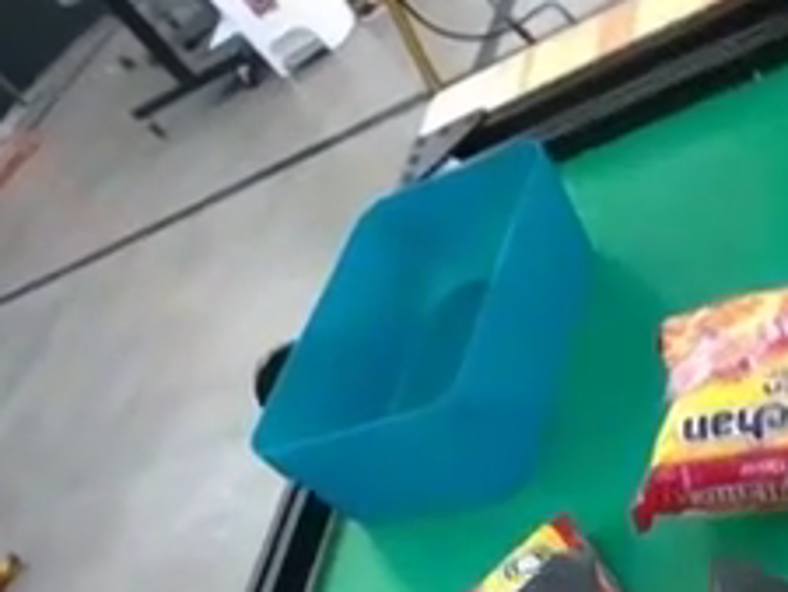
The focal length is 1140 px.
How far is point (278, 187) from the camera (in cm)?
342.8
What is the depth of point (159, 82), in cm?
485.7
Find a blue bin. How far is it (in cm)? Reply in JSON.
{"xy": [457, 271], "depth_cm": 64.1}
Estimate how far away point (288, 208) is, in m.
3.276
